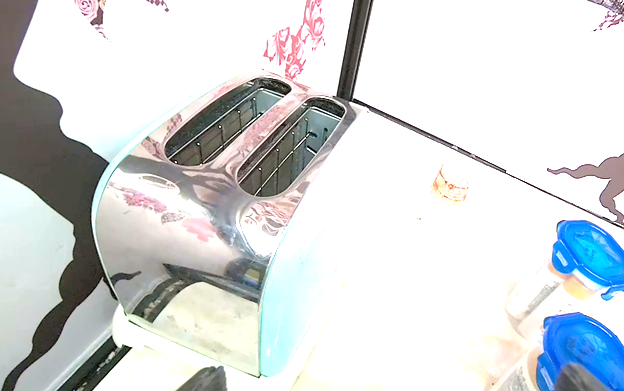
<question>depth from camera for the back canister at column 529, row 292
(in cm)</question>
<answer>The depth at the back canister at column 529, row 292 is 38.9 cm.</answer>
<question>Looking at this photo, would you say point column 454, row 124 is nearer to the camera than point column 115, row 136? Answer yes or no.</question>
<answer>No</answer>
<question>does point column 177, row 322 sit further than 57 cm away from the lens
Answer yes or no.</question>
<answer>No</answer>
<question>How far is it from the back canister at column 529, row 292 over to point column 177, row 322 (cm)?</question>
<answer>The real-world distance between the back canister at column 529, row 292 and point column 177, row 322 is approximately 38.3 cm.</answer>
